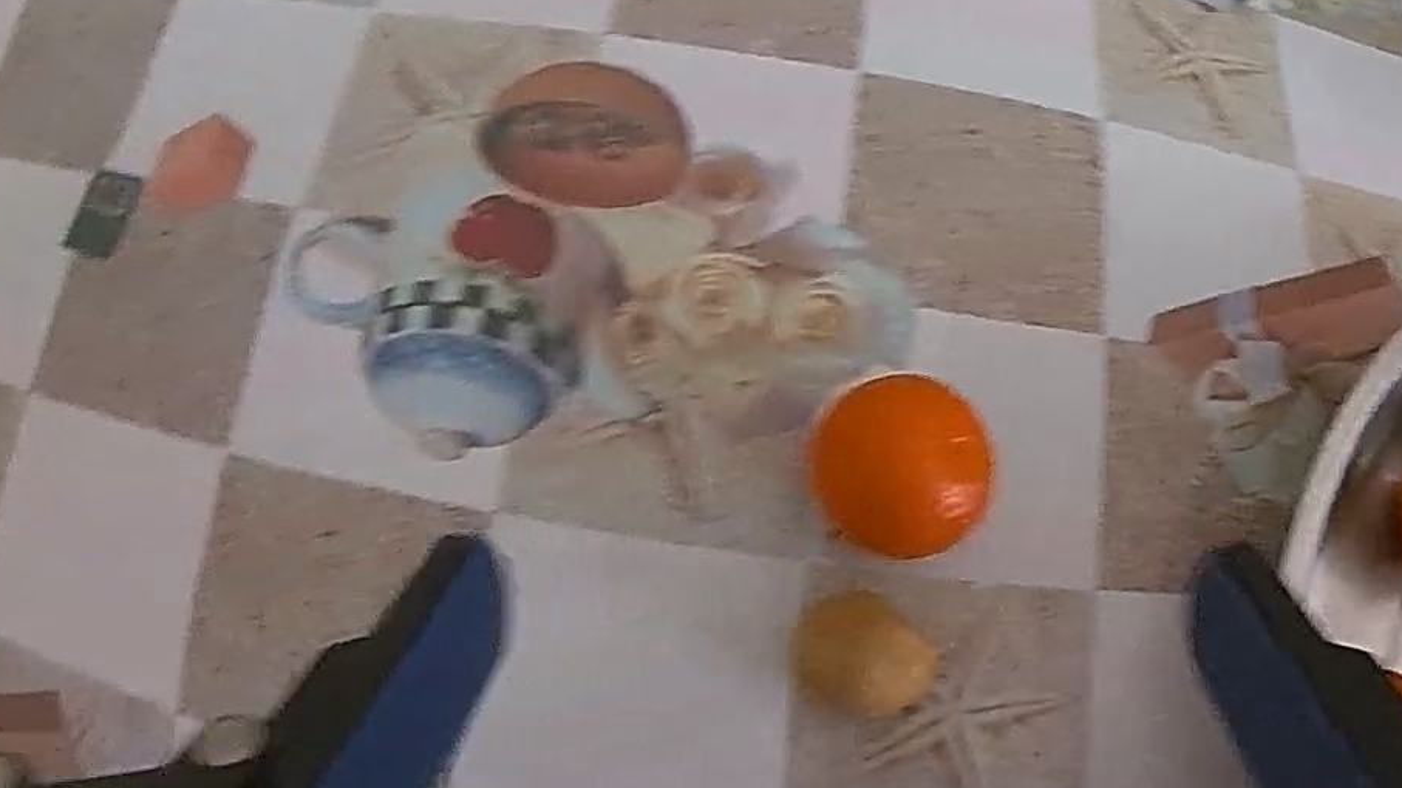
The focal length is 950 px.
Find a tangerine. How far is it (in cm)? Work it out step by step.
Position in the image: (895, 459)
Endpoints: (901, 373), (901, 558)
Size in pixels = 558 - 373 = 185 px
True size ≈ 3.5 cm
Depth = focal length × true size / size in pixels = 950 × 3.5 / 185 = 18.0 cm
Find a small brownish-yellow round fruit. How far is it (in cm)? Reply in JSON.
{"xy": [861, 654], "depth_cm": 16.7}
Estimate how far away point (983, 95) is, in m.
0.24
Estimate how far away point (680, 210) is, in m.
0.22
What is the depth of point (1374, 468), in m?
0.21
